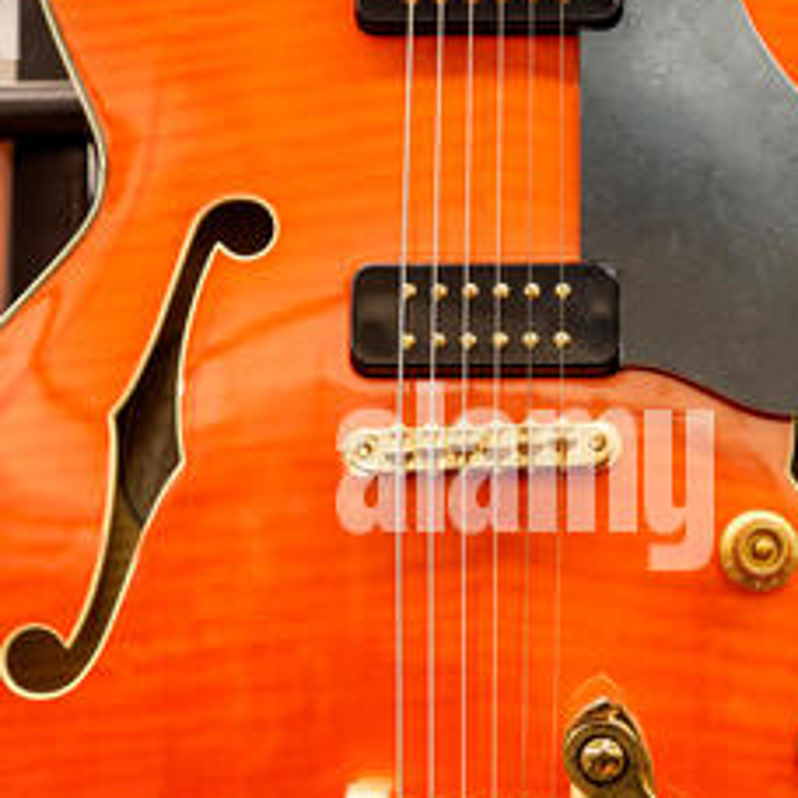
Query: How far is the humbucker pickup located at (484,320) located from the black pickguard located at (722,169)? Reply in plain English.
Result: The actual distance between the humbucker pickup located at (484,320) and the black pickguard located at (722,169) is close to 93 millimetres.
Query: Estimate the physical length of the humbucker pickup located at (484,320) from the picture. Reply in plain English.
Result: The actual length of the humbucker pickup located at (484,320) is close to 86 millimetres.
